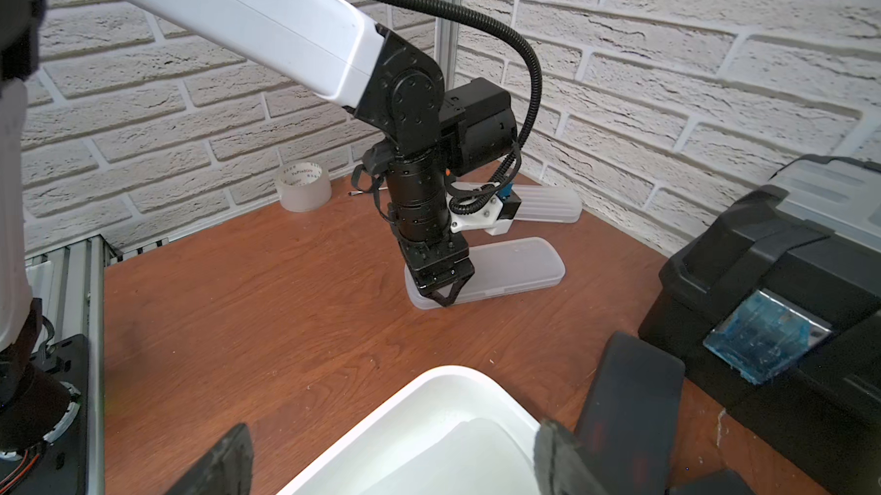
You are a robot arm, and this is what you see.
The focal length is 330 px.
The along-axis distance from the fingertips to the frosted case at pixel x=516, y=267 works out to 35.0 centimetres.
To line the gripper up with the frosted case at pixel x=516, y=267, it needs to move 16.5 centimetres right.
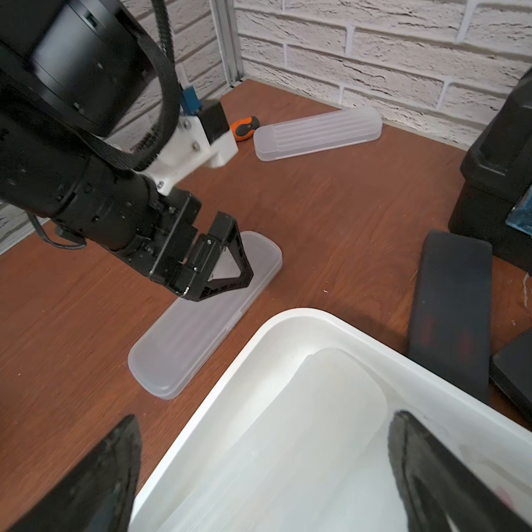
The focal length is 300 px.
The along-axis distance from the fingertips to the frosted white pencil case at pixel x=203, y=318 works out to 23.2 centimetres.
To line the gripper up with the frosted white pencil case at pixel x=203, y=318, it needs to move 8.2 centimetres left.
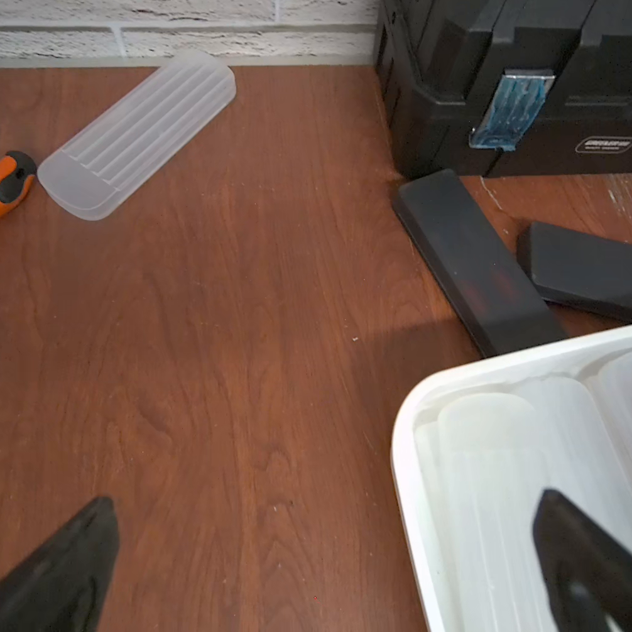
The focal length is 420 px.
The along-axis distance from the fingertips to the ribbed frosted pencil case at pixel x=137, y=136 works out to 37.1 centimetres.
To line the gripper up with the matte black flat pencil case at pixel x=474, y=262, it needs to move 13.4 centimetres right.
